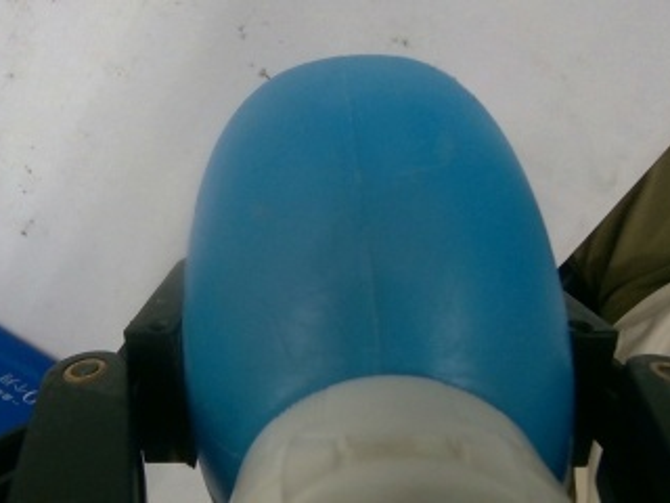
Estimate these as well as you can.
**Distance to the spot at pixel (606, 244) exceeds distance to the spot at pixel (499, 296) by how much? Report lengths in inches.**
11

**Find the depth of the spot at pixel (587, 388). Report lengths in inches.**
3

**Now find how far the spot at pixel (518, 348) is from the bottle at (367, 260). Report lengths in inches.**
1

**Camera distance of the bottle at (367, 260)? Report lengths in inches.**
3

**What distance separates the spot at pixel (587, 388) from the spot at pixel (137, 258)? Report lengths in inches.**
8

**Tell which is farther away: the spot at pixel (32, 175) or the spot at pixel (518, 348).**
spot at pixel (32, 175)

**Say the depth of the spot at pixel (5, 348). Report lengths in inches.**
9

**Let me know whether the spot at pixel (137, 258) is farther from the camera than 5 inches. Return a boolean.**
True

